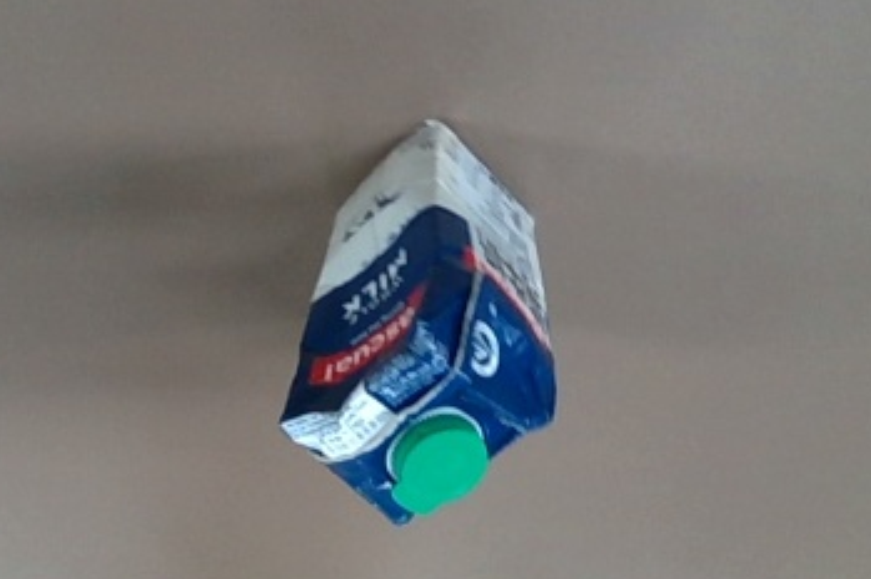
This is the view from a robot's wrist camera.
What's the minimum gripper opening that fits around the green cap in centimetres? Roughly is fine.

3 centimetres

Need depth of the green cap from the camera.
A) 13 centimetres
B) 8 centimetres
C) 21 centimetres
D) 32 centimetres

D

